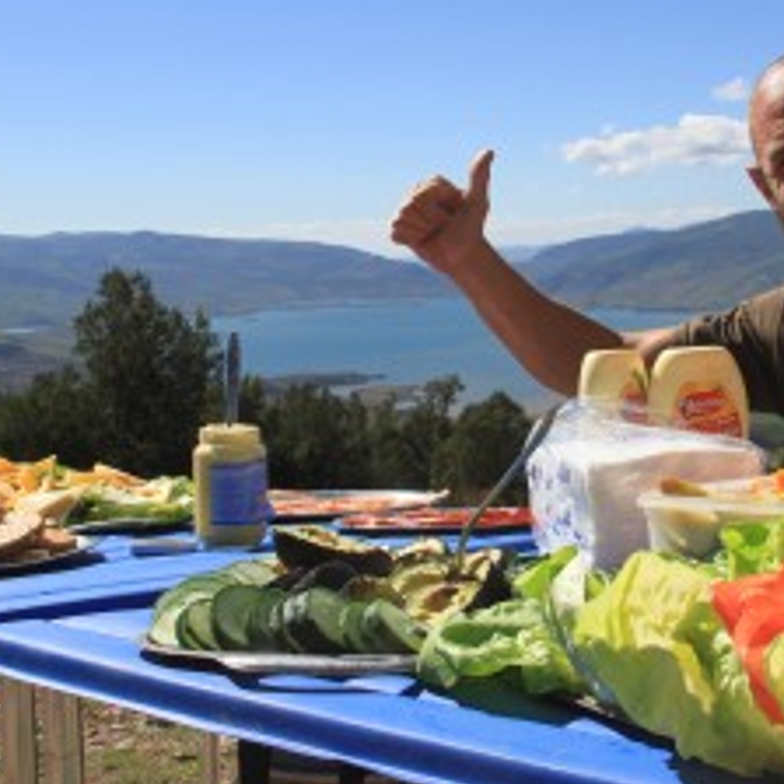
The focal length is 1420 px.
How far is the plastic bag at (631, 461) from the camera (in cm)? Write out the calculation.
Endpoints: (526, 470), (763, 470)
Real size ≈ 34.2 cm
Size in the image = 763 - 526 = 237 px
Distance from the camera = focal length × real size / size in the image = 1420 × 34.2 / 237 = 204.9 cm
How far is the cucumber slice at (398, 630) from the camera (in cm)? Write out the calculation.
Endpoints: (365, 613), (422, 642)
Real size ≈ 7.6 cm
Size in the image = √((422 - 365)² + (642 - 613)²) = 64 px
Distance from the camera = focal length × real size / size in the image = 1420 × 7.6 / 64 = 168.6 cm
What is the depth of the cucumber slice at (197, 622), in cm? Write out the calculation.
Endpoints: (208, 595), (208, 650)
Real size ≈ 7.0 cm
Size in the image = 650 - 595 = 55 px
Distance from the camera = focal length × real size / size in the image = 1420 × 7.0 / 55 = 180.7 cm
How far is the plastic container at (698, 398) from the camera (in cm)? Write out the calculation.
Endpoints: (647, 392), (746, 392)
Real size ≈ 17.3 cm
Size in the image = 746 - 647 = 99 px
Distance from the camera = focal length × real size / size in the image = 1420 × 17.3 / 99 = 248.1 cm
